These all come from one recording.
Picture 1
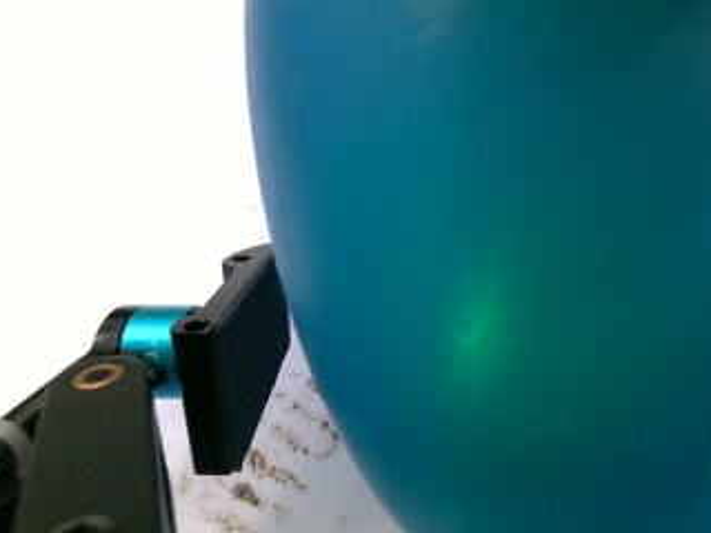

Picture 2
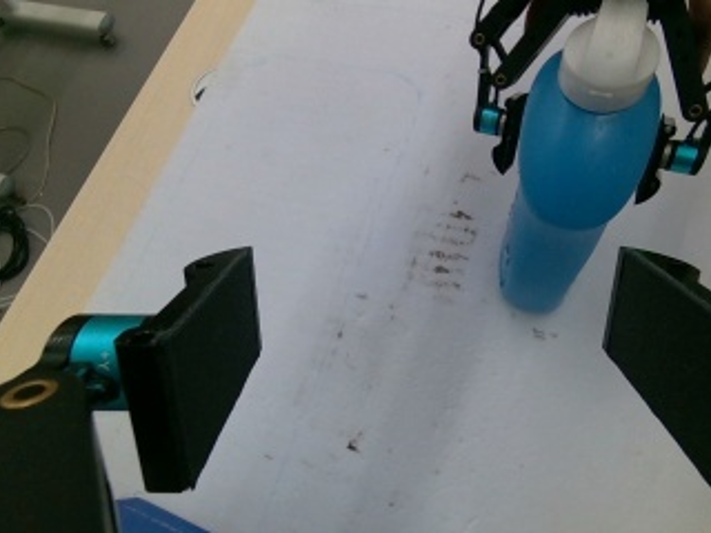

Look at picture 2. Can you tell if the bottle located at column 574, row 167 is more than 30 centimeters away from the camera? no
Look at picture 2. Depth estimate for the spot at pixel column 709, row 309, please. The distance between the lens and the spot at pixel column 709, row 309 is 7.3 centimeters.
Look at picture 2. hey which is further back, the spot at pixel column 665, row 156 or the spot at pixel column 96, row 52 Between the spot at pixel column 665, row 156 and the spot at pixel column 96, row 52, the more distant from the lens is the spot at pixel column 96, row 52.
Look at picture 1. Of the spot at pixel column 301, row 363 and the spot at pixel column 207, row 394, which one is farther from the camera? Of the spot at pixel column 207, row 394 and the spot at pixel column 301, row 363, the more distant from the viewpoint is the spot at pixel column 301, row 363.
